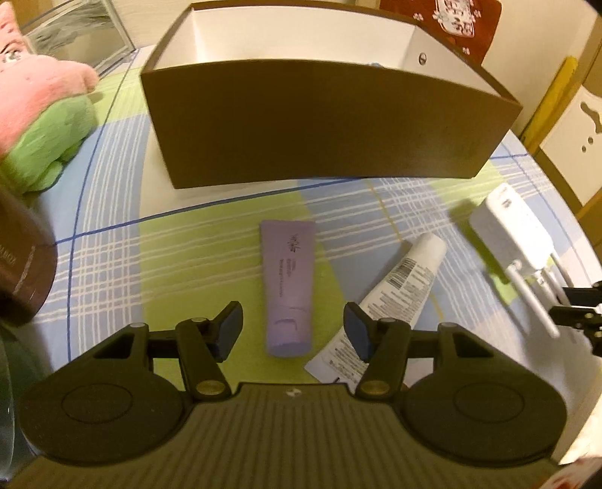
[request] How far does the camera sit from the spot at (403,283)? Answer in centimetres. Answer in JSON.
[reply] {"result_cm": 18.9}
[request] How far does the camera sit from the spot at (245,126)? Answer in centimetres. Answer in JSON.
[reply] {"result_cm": 19.2}
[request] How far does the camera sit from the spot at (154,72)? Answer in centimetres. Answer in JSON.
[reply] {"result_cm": 13.7}
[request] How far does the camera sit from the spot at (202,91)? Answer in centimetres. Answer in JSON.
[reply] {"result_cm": 15.8}
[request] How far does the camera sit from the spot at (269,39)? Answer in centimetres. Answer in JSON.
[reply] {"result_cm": 32.7}
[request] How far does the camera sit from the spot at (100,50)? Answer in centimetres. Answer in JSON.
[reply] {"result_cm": 31.8}
